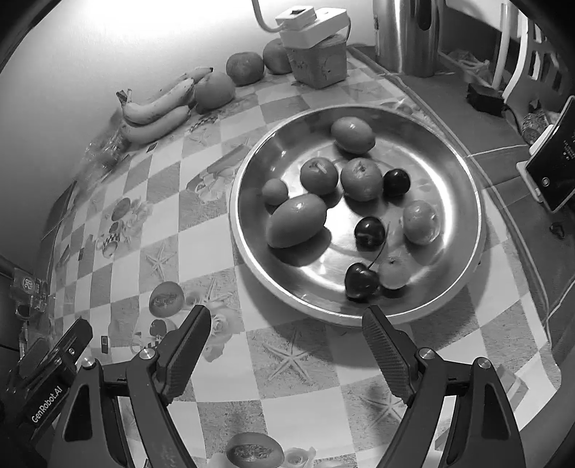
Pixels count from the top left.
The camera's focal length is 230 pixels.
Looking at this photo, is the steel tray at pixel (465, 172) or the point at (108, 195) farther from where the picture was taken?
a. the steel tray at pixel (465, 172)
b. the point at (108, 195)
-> b
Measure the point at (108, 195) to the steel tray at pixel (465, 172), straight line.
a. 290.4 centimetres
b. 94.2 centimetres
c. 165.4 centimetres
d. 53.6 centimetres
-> d
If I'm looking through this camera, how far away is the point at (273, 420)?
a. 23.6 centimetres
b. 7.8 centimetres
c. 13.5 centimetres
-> c
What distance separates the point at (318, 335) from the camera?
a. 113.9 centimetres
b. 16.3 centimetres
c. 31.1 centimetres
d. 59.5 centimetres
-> b
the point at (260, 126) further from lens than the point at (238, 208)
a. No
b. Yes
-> b
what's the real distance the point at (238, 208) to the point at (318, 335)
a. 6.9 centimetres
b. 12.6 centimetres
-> b
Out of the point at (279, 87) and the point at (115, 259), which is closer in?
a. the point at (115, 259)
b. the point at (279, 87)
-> a
